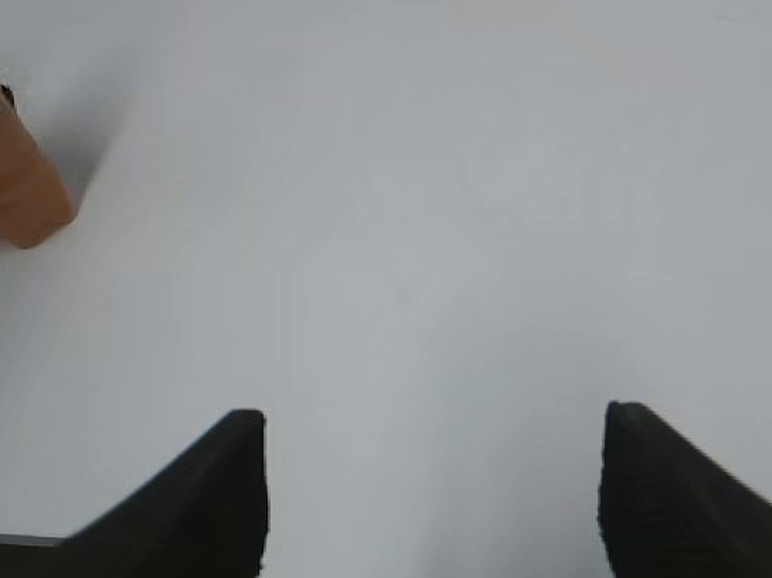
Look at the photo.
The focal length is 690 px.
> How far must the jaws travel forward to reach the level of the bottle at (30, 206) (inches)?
11.8 in
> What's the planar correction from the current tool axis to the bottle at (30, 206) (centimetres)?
left 22.8 cm and down 3.7 cm
